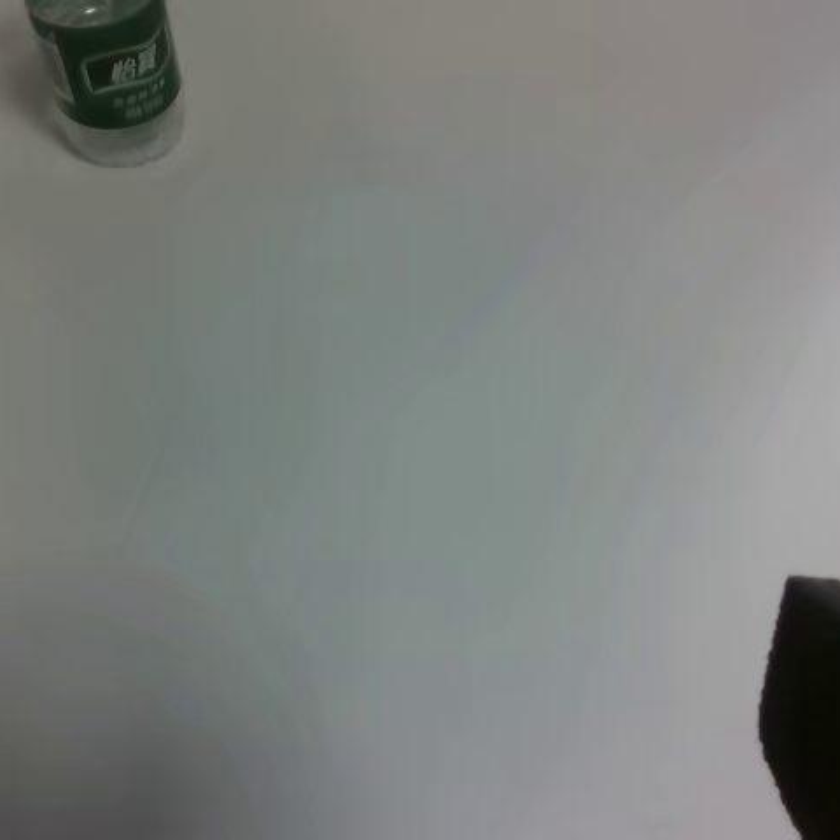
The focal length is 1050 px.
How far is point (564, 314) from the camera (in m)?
0.434
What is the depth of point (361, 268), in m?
0.453
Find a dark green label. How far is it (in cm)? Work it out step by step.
Location: (116, 77)
Endpoints: (53, 76), (172, 50)
Span in the image = √((172 − 53)² + (76 − 50)²) = 122 px
True span ≈ 5.3 cm
Depth = focal length × true span ÷ span in the image = 1050 × 5.3 ÷ 122 = 45.6 cm
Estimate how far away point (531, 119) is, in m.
0.506
